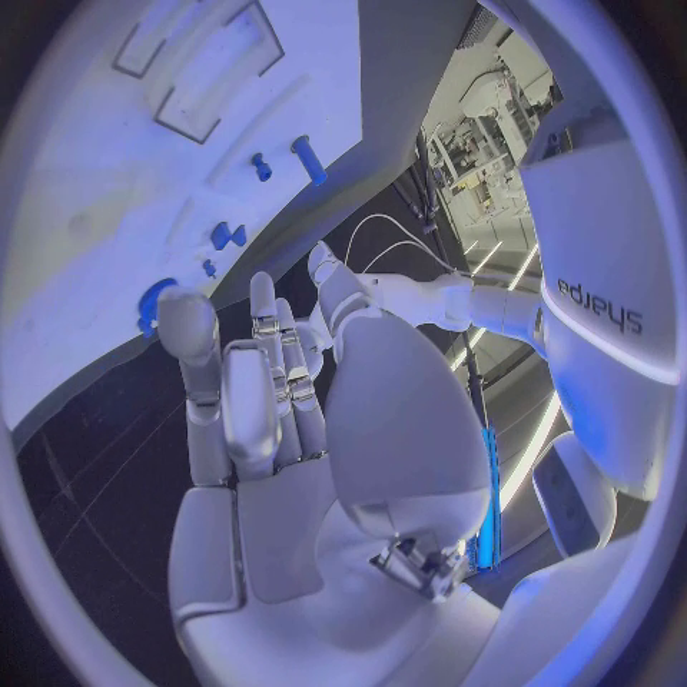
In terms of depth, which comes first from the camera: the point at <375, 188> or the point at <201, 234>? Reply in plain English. The closer one is the point at <201, 234>.
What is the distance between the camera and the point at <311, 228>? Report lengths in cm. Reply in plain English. 48.2 cm or so.
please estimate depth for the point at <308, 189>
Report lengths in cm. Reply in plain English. About 27.8 cm from the camera.
